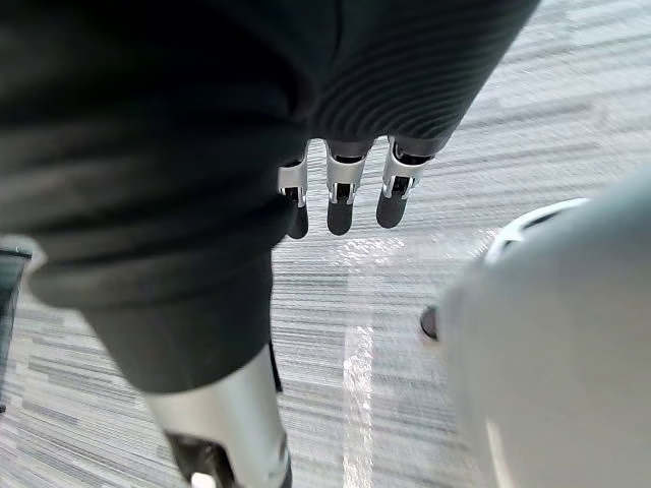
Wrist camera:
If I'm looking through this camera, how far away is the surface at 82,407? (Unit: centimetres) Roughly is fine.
91
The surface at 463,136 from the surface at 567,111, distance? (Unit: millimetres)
161
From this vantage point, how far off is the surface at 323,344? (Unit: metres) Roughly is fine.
0.63
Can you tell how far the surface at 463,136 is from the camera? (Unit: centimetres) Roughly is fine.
57
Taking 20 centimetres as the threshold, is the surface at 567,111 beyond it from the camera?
yes
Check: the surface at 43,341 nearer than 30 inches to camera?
no
